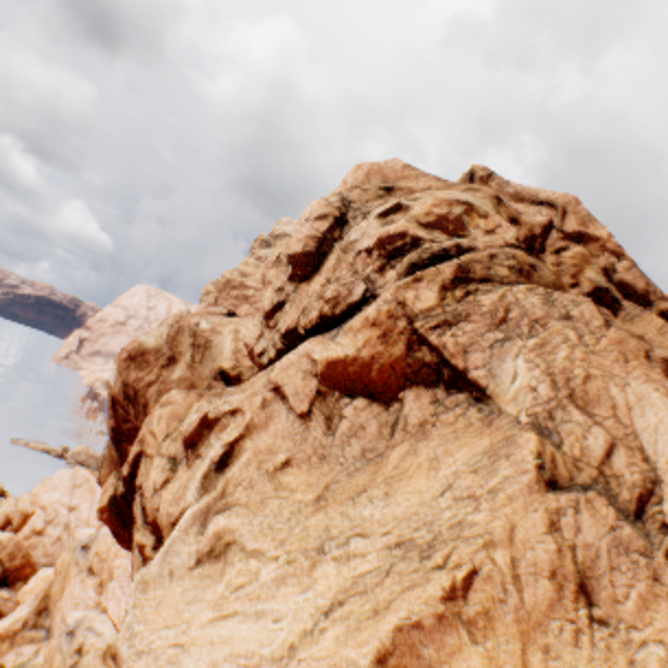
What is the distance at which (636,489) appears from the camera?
26.1 meters

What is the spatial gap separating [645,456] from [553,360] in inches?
177

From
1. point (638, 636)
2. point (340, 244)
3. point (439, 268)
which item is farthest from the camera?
point (340, 244)

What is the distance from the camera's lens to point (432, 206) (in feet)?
101

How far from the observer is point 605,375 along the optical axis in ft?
92.5

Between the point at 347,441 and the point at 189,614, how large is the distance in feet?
26.4

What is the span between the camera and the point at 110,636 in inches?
1474

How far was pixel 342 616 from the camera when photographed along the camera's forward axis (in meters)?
21.5

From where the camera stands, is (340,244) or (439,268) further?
(340,244)

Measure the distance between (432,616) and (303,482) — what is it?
256 inches

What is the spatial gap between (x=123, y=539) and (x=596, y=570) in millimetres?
21045

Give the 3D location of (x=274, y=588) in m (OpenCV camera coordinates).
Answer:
(-1.86, 7.51, 22.54)

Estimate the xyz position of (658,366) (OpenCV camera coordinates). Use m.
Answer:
(14.12, 1.21, 32.16)

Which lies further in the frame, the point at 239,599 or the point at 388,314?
the point at 388,314

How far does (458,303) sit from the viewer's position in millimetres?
28731

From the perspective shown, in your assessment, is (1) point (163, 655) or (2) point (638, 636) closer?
(1) point (163, 655)

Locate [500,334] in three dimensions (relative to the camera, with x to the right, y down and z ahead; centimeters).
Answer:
(647, -16, 2823)

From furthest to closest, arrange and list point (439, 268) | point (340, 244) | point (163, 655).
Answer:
point (340, 244), point (439, 268), point (163, 655)

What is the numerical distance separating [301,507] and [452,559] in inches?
213

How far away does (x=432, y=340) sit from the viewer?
91.3 ft

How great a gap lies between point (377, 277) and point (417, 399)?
5.33 meters

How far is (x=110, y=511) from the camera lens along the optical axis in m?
33.1

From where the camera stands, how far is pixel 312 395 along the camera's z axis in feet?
90.5
